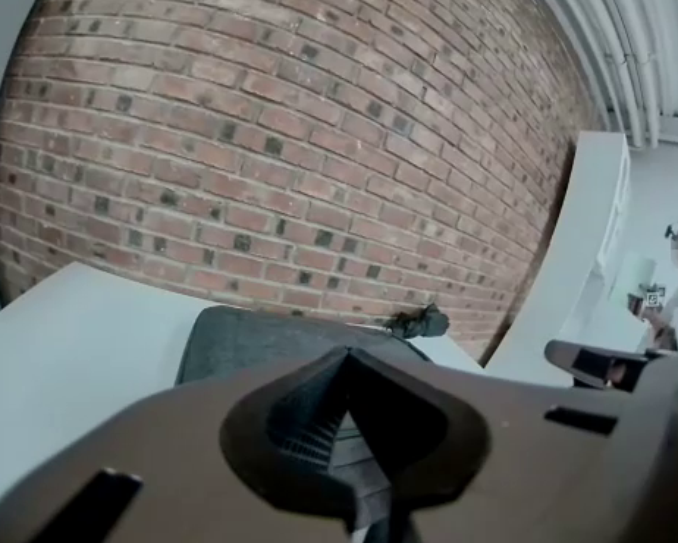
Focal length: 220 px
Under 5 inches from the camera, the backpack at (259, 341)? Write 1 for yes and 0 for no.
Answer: 0
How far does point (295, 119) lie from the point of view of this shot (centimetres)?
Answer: 41.4
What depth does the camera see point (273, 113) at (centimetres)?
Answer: 39.5
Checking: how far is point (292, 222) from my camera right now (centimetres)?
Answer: 51.6
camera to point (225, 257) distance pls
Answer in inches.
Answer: 19.8
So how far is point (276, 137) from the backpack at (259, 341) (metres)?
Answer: 0.409
